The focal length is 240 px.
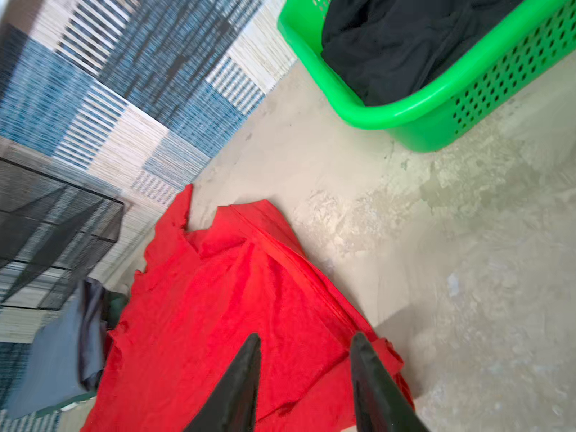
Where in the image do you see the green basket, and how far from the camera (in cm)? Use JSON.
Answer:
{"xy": [431, 108], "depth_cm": 14.4}

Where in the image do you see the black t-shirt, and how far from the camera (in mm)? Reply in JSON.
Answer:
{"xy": [394, 40], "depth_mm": 231}

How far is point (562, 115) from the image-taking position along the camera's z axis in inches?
6.52

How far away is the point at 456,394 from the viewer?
0.497 feet

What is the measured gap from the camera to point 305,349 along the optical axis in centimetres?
24.0

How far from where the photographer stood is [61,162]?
589 millimetres

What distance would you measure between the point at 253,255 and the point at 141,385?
28.4 centimetres

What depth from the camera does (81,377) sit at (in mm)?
495

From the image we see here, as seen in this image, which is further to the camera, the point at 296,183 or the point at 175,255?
the point at 175,255

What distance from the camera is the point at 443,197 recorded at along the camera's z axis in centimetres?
20.3

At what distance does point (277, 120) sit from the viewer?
1.518ft

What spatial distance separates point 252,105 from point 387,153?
16.23 inches

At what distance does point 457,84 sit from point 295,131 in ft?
0.959

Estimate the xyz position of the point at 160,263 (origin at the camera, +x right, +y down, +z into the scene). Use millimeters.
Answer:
(-282, 99, 565)

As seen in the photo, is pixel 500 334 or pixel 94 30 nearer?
pixel 500 334

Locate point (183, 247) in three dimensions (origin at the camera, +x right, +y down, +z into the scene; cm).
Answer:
(-21.1, 6.0, 51.4)

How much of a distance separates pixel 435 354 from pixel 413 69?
0.219m

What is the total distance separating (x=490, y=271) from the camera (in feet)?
0.533

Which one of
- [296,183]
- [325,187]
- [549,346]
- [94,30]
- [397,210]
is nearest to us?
[549,346]
